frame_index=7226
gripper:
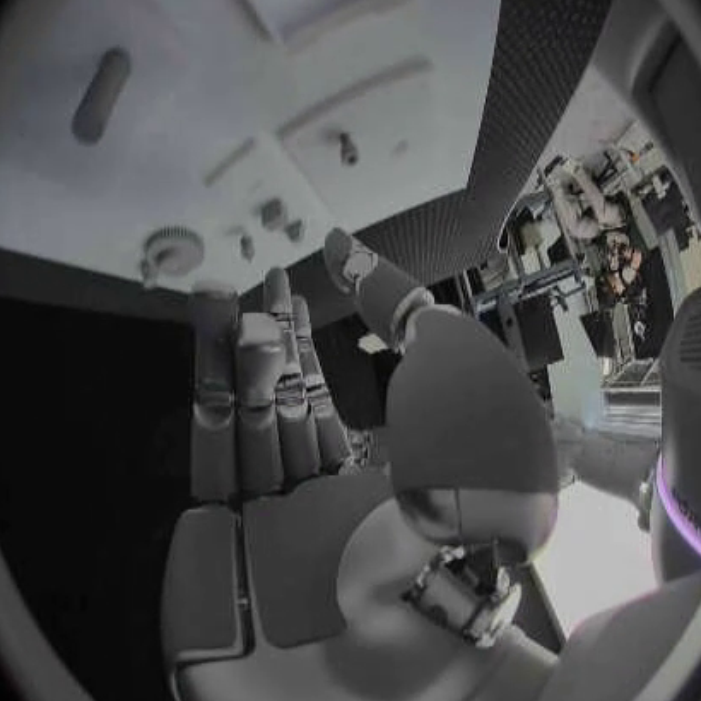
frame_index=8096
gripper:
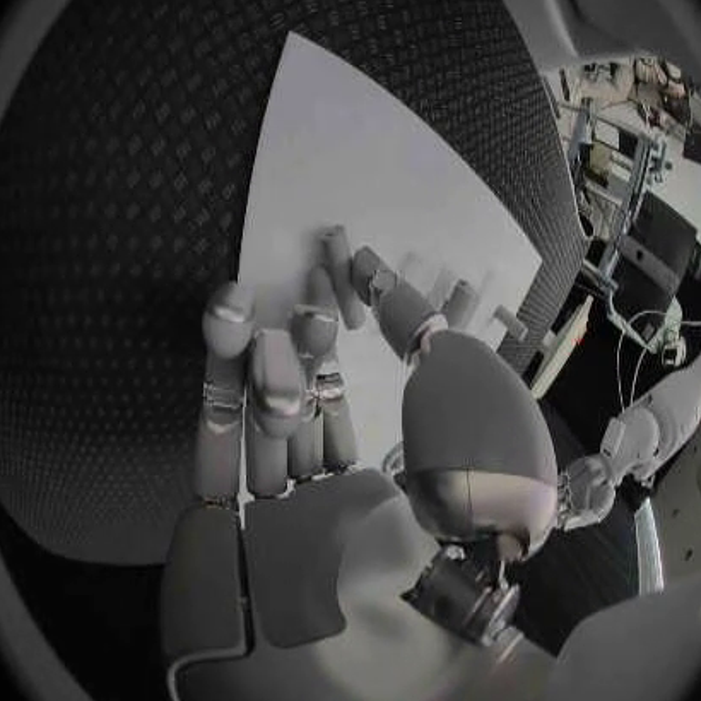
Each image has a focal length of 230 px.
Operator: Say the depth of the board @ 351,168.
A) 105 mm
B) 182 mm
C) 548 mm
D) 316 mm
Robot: A)
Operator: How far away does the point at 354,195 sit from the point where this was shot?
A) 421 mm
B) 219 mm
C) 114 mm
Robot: C)
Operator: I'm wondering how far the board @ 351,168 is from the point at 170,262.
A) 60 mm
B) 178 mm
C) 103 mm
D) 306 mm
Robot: C)
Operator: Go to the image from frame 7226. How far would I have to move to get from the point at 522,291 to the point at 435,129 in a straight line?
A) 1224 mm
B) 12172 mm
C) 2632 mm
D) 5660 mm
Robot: A)
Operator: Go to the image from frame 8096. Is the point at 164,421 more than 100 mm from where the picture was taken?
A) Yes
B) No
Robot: A)
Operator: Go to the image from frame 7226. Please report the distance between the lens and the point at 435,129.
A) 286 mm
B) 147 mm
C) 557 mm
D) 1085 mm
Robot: B)
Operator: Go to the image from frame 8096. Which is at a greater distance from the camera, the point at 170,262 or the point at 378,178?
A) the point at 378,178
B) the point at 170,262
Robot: A)
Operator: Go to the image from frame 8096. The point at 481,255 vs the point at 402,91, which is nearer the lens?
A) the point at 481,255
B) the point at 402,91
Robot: B)
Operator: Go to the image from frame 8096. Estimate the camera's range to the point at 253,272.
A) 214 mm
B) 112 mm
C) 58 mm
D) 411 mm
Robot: B)
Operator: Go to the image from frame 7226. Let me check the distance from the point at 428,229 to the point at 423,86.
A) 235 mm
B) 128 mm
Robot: A)
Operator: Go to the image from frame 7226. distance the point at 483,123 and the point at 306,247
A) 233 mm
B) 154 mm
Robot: A)
